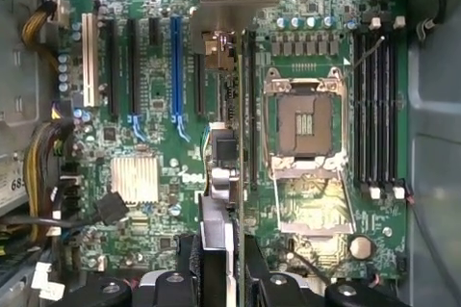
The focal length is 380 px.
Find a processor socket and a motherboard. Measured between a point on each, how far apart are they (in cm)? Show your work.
Processor socket: at (304, 124), depth ~ 34.5 cm
Motherboard: at (141, 189), depth ~ 35.5 cm
Offset across the image ~ 16.1 cm
Depth offset = 35.5 - 34.5 = 1.0 cm
Straight-line distance = sqrt(offset across the image**2 + depth offset**2) = sqrt(16.1**2 + 1.0**2) = 16.1 cm
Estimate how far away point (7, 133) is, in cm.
29.4
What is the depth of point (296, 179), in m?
0.348
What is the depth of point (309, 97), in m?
0.342
